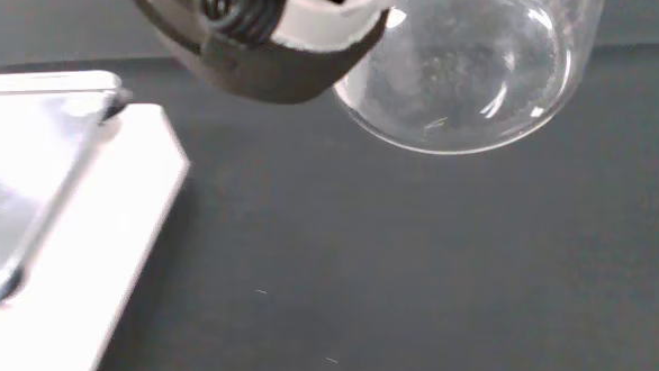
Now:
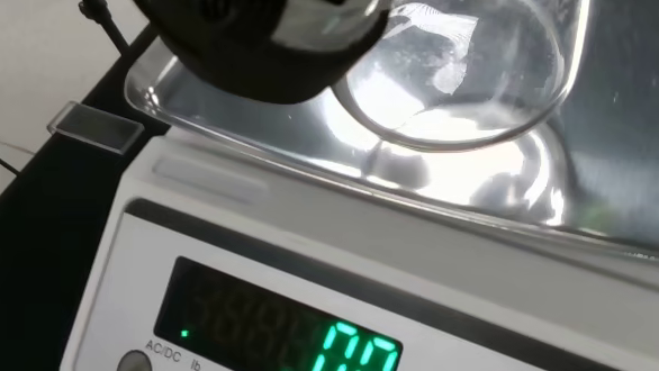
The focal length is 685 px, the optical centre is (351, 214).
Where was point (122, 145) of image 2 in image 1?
out of view
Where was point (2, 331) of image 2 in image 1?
out of view
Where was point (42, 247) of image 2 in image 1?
out of view
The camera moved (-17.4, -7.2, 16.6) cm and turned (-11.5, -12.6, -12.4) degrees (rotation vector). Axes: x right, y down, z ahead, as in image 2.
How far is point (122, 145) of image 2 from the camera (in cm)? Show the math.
In image 1: out of view, so can't triangulate
Depth ≈ 29.4 cm
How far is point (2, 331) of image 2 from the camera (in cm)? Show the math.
In image 1: out of view, so can't triangulate
Depth ≈ 25.0 cm
